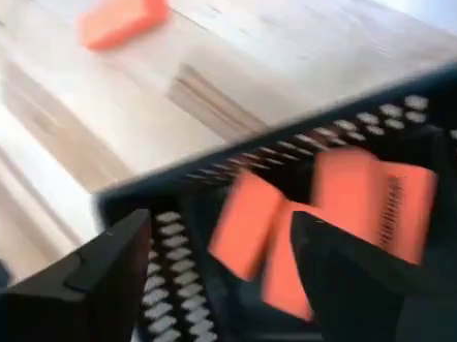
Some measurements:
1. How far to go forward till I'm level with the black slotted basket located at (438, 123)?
~24mm.
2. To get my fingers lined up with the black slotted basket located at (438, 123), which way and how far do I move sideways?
Right: 81mm.
